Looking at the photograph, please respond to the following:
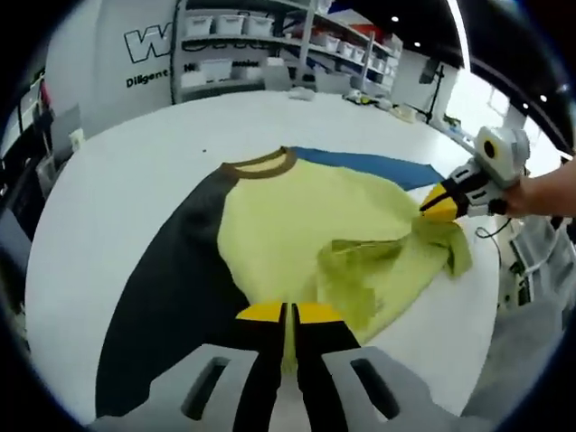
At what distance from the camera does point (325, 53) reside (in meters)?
2.309

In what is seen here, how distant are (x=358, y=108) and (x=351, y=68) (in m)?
3.174

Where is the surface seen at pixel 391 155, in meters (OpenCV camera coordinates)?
(0.277, -0.161, 0.442)

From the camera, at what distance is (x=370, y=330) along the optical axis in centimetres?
13.8

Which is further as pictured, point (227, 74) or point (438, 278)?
point (227, 74)

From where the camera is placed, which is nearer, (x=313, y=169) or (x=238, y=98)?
(x=313, y=169)

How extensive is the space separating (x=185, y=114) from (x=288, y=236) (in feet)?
1.988

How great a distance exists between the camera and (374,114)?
867mm

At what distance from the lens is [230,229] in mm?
186

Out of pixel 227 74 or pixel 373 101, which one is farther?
pixel 227 74

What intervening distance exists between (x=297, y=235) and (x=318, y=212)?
5.1cm

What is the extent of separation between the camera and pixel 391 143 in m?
0.529

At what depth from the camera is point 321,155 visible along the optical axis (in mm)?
356

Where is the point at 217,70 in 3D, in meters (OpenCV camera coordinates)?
(-0.780, -1.588, 1.541)

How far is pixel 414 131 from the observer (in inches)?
31.84

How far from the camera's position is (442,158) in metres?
0.579

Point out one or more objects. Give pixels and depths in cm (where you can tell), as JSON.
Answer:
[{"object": "round white table", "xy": [117, 172]}, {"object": "yellow garment", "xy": [297, 230], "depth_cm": 21.5}, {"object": "dark sleeve", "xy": [172, 306], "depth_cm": 13.5}]

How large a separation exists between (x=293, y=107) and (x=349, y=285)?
0.695 meters
